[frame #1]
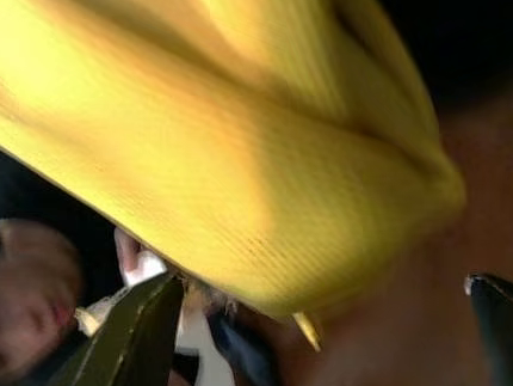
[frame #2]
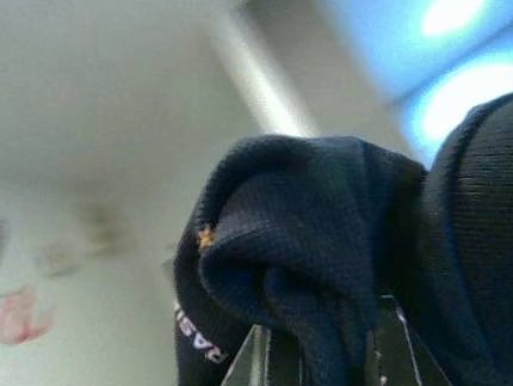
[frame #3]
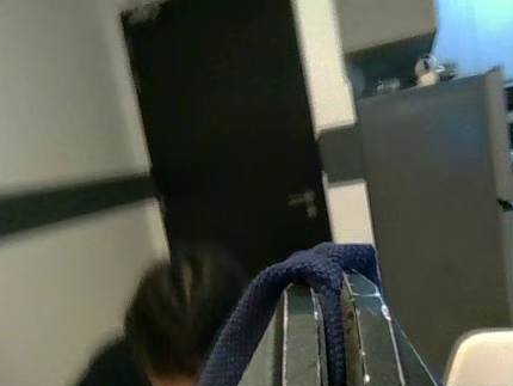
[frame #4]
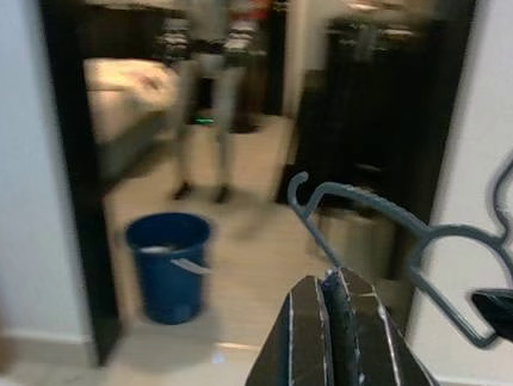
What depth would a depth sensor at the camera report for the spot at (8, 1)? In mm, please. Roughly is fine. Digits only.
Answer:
944
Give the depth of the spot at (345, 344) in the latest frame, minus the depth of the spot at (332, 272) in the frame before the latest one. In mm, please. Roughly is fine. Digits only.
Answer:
-21
